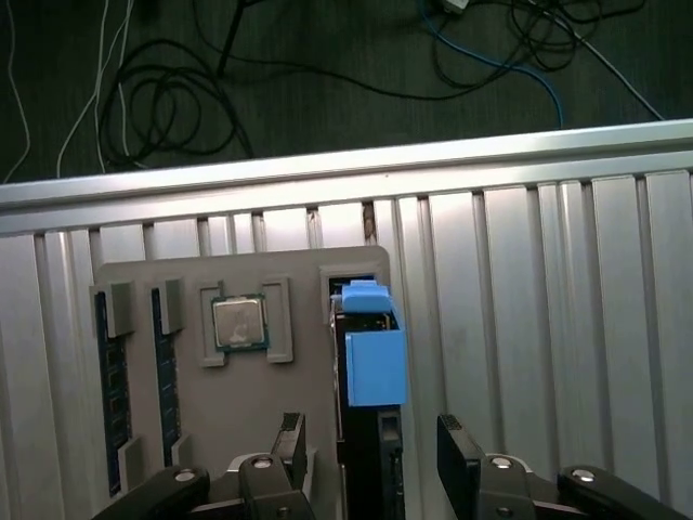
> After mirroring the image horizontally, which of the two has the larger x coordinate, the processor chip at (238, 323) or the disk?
The processor chip.
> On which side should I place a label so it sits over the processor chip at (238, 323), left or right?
Left.
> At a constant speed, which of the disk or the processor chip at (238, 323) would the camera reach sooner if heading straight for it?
The disk.
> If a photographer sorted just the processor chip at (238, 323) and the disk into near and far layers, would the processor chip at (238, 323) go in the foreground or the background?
The background.
